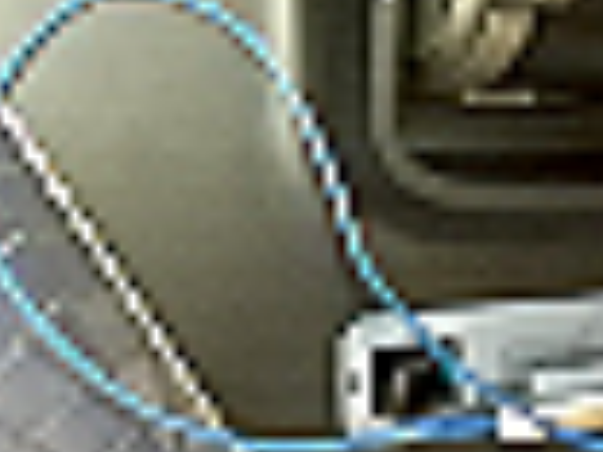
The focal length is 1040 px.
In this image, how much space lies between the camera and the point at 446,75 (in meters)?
0.380

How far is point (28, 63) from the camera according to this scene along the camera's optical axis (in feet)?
1.240

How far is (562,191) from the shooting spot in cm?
42.4

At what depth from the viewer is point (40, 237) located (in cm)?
69.3

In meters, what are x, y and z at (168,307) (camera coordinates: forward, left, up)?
(0.401, 0.049, -0.030)

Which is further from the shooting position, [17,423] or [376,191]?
[17,423]

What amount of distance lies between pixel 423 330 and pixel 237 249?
79 millimetres

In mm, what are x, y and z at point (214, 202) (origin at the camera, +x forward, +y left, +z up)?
(405, 32, 9)

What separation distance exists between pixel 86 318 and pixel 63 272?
35 mm

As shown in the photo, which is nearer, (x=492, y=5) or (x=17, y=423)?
(x=492, y=5)

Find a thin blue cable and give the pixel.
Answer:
(168, 168)

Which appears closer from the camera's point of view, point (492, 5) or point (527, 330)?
point (492, 5)

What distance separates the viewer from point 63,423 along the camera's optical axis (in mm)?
744

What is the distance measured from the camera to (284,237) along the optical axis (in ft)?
1.361

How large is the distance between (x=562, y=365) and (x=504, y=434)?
0.039m

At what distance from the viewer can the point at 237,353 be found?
41.2cm

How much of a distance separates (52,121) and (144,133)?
34mm

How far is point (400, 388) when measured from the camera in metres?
0.430
